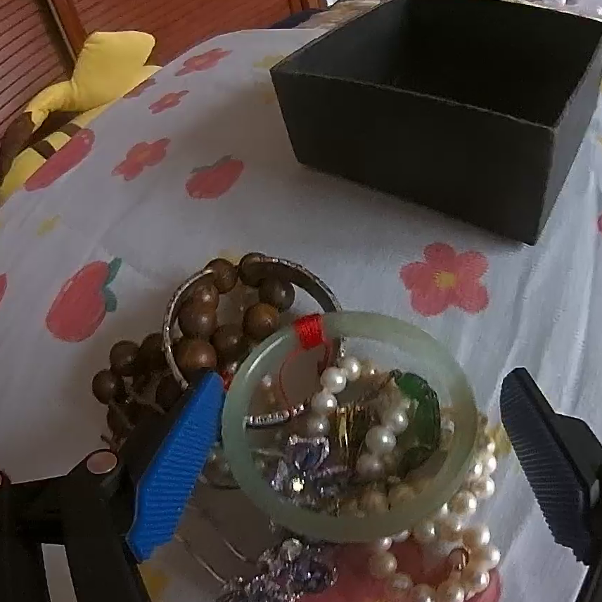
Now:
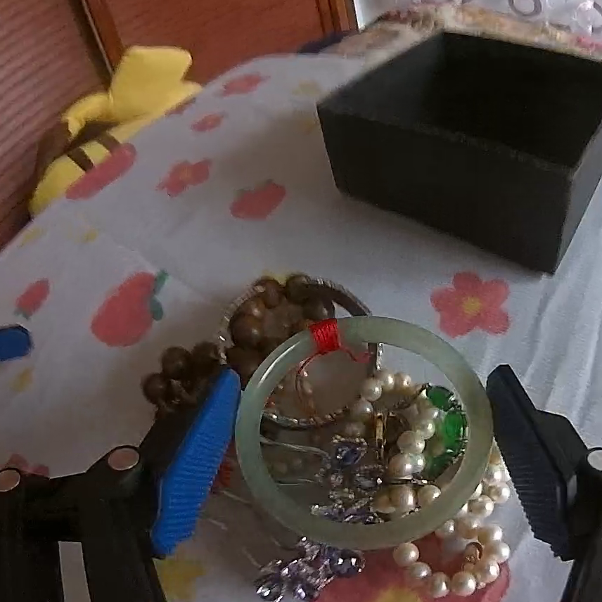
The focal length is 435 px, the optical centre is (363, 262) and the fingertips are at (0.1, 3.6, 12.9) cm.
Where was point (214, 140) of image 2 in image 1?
[172, 118]
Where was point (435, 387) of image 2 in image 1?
[406, 374]
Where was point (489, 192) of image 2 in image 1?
[460, 153]
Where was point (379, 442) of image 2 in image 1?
[343, 439]
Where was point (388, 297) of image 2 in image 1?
[353, 275]
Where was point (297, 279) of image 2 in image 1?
[250, 258]
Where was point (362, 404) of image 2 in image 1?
[324, 397]
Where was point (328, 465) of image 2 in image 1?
[286, 471]
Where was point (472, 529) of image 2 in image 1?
[456, 532]
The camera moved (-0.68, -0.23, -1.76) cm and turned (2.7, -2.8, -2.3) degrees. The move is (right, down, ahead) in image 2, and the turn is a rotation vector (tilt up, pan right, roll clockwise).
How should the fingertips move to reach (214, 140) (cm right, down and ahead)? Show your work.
Same point in image 1: (172, 118)
Lens distortion: too large to triangulate
Depth ~ 32.3 cm
Right of the camera ~ -11.9 cm
Down from the camera ~ -9.8 cm
From the fingertips = (right, down, depth) - fingertips = (-11.9, -9.8, 32.3) - (0.1, 3.6, 12.9) = (-12.0, -13.4, 19.4) cm
Between the fingers? no
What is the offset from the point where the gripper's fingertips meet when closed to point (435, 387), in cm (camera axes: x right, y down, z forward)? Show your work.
Same point in image 1: (406, 374)
Lens distortion: too large to triangulate
Depth ~ 14.3 cm
Right of the camera ~ 2.5 cm
Down from the camera ~ 4.3 cm
From the fingertips = (right, down, depth) - fingertips = (2.5, 4.3, 14.3) - (0.1, 3.6, 12.9) = (2.4, 0.7, 1.4) cm
Between the fingers? maybe
